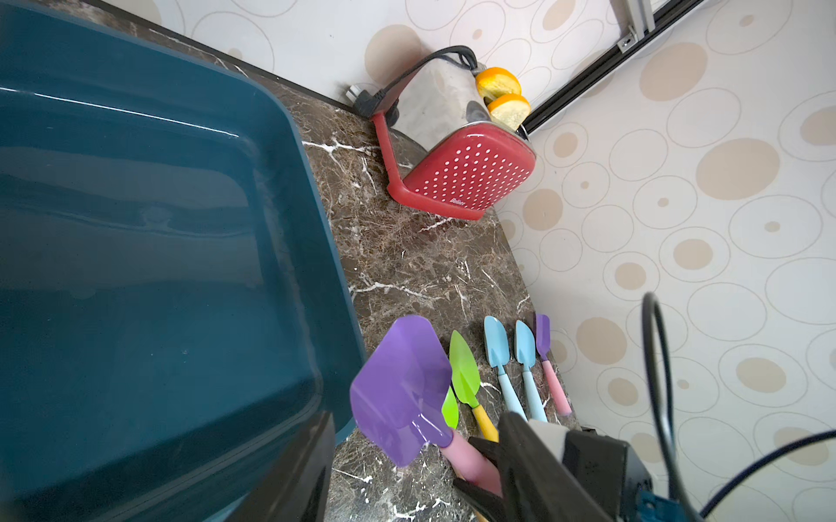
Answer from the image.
How far back from the lens is the purple blade at x=402, y=383?
A) 14.6in B) 7.3in
=> B
distance left right from fingers to the purple blade at x=402, y=383?
=> Left by 0.3in.
